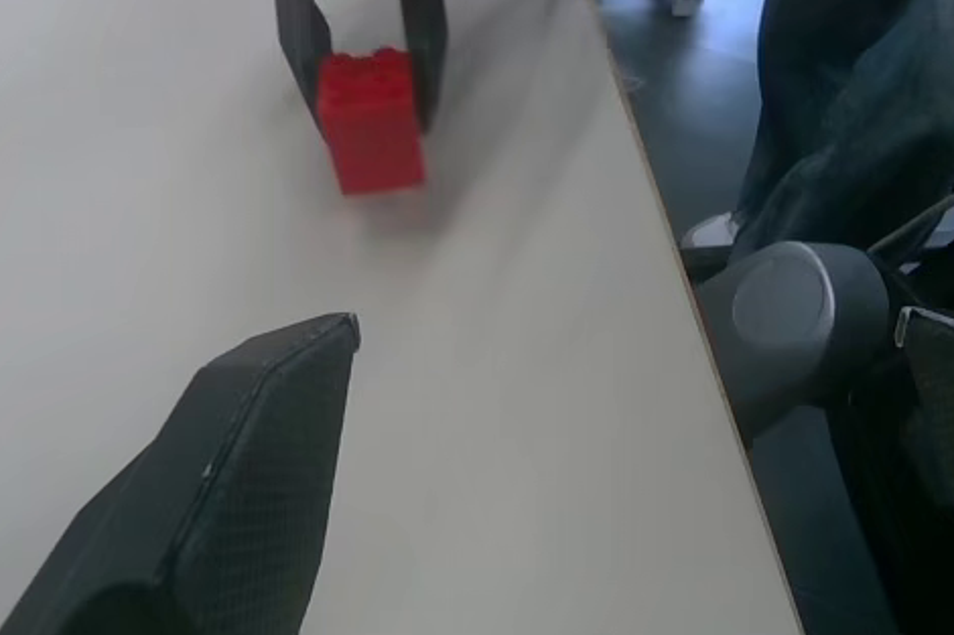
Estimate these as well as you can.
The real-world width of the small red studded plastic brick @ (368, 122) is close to 3.1 centimetres.
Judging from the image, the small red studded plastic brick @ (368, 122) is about 4.6 centimetres long.
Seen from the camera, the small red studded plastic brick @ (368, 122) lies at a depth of 26.5 centimetres.
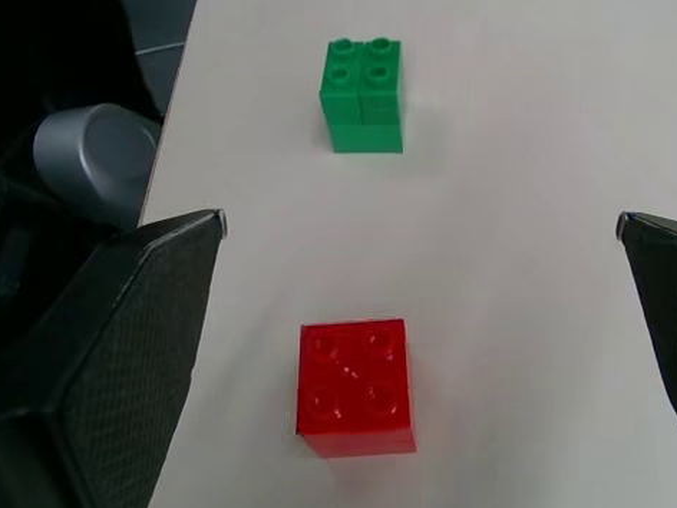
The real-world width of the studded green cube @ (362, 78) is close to 3.0 centimetres.
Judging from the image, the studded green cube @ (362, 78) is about 4.4 centimetres long.
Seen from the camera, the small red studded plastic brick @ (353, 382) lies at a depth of 15.0 centimetres.
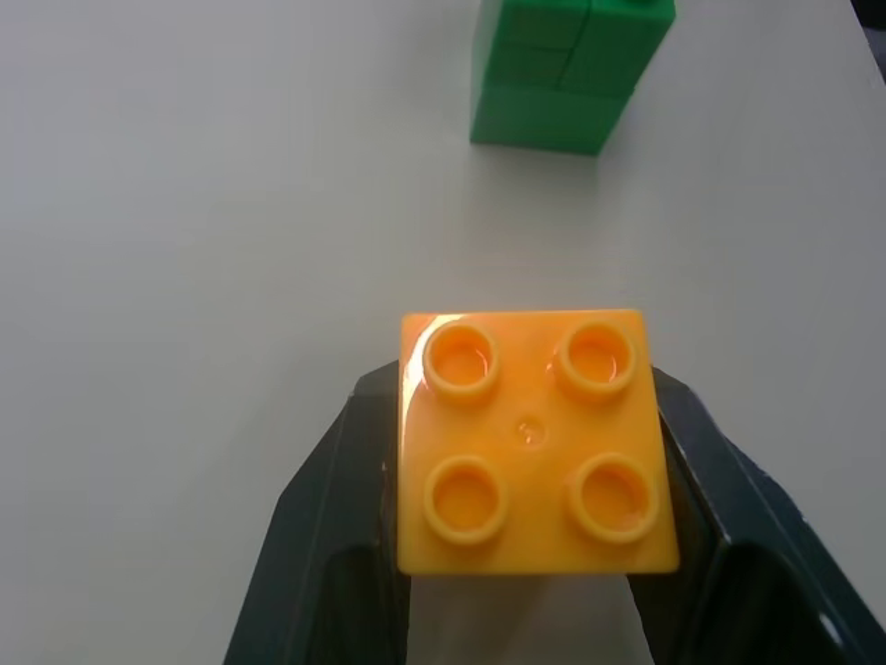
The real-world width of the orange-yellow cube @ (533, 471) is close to 3.4 centimetres.
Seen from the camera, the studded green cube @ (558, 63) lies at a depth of 10.3 centimetres.
